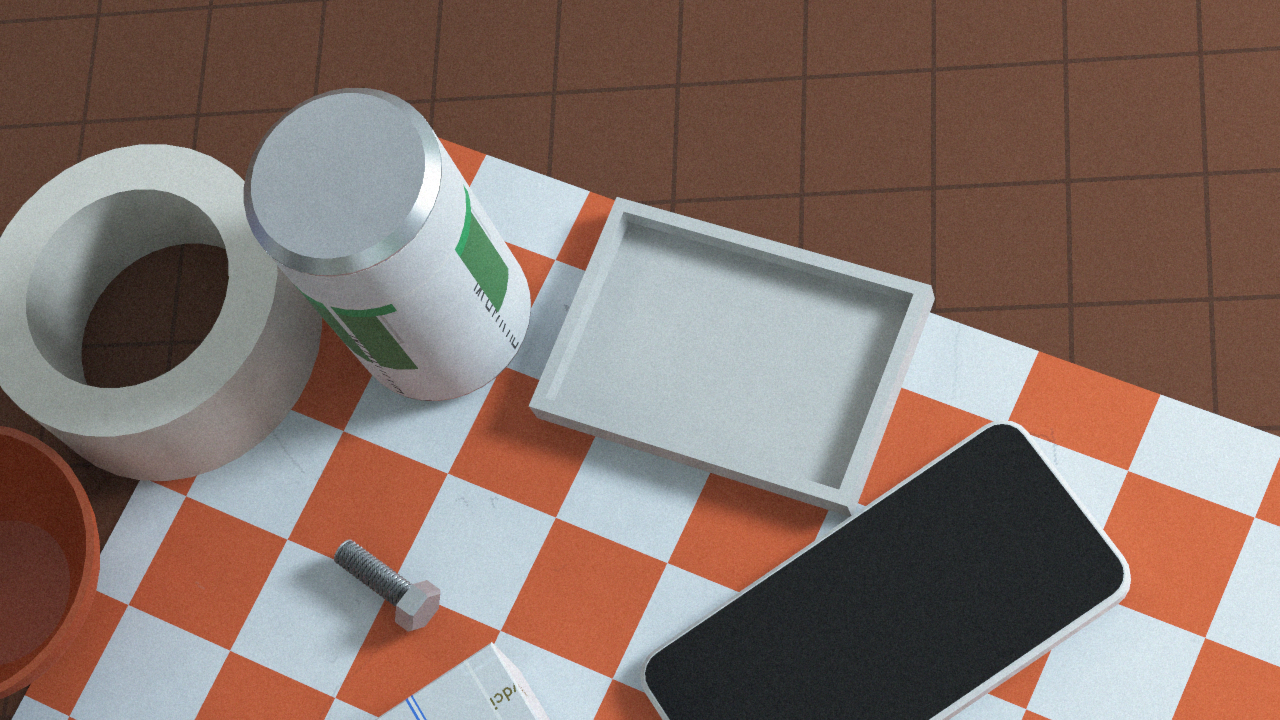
Prompt: How far off is the phone at pixel (905,599) from whoever took this picture? Tell me briefly.
Response: Approximately 32.9 inches.

Prompt: Depth of the bolt at pixel (391,586) from the viewer? Tell me briefly.
Response: Around 34.3 inches.

Prompt: Need to know the nearer one: the surface at (61,55) or the surface at (457,237). Tell me briefly.
Response: Looks like the surface at (457,237).

